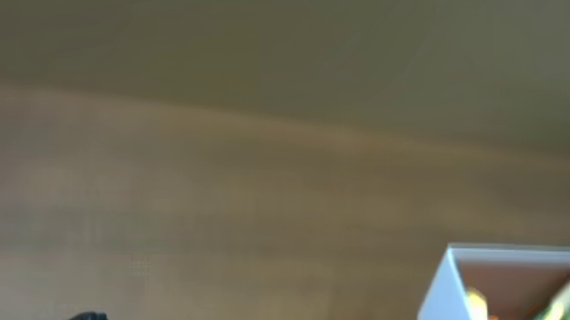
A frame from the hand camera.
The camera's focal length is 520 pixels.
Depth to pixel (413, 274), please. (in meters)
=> The camera is 0.494 m from pixel (413, 274).
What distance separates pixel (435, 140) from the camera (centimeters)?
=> It's about 69.6 cm away.
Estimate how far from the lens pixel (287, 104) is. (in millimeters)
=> Around 679 mm.
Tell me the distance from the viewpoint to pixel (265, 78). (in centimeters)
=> It's roughly 65.8 cm from the lens.
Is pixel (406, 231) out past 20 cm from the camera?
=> Yep
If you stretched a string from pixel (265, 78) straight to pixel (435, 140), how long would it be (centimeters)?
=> Roughly 24.6 cm.
